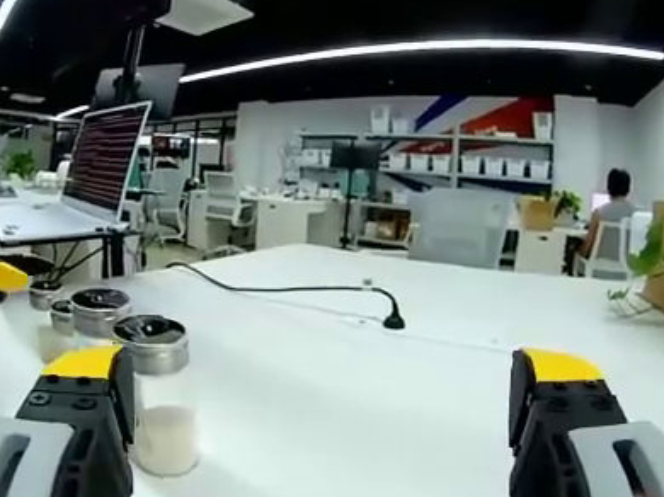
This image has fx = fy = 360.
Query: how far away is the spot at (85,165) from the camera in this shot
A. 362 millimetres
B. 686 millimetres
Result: B
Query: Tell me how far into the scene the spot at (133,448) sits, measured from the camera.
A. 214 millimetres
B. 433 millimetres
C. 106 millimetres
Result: A
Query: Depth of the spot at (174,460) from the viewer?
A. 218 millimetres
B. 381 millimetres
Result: A
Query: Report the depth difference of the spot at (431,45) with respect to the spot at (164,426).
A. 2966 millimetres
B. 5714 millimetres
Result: A
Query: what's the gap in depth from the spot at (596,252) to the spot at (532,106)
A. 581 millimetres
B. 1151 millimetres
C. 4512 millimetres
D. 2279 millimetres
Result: D
